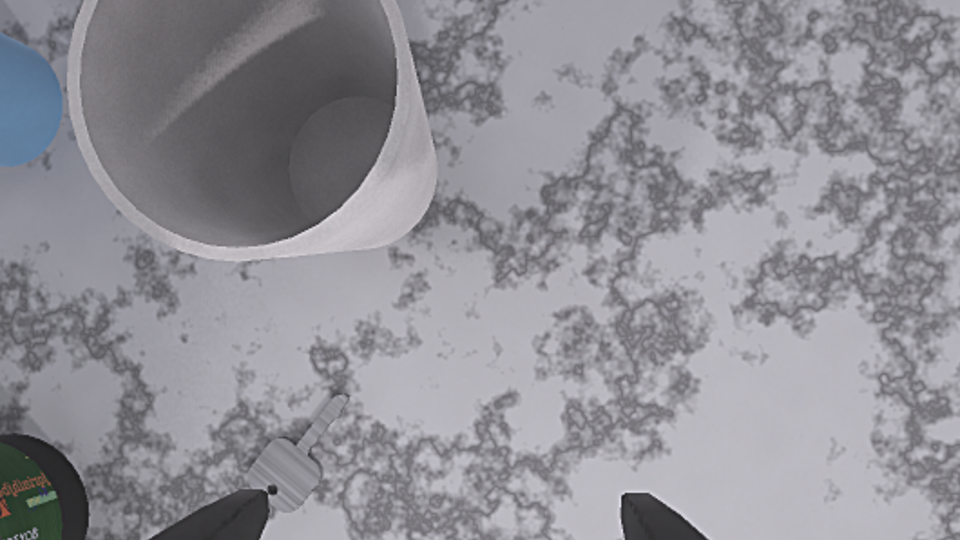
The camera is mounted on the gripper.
**Question:** If the gripper were to line up with the cup near (x=250, y=95), would it shift left or right?
**Answer:** left

**Question:** How far must the arm move sideways so the gripper is aligned with the key near (x=294, y=462)? Roughly is fine.
**Answer:** left by 62 millimeters

**Question:** Tell me the sideways offset of the spot at (x=95, y=212) relative to the end effector. Roughly is fine.
**Answer:** left by 136 millimeters

**Question:** Give the along-axis distance from the fingertip plane to the cup near (x=250, y=95). Roughly is fine.
**Answer:** 108 millimeters

**Question:** How much should the hand move up or down, in its own frame, to line up with the cup near (x=250, y=95)? Roughly is fine.
**Answer:** up by 78 millimeters

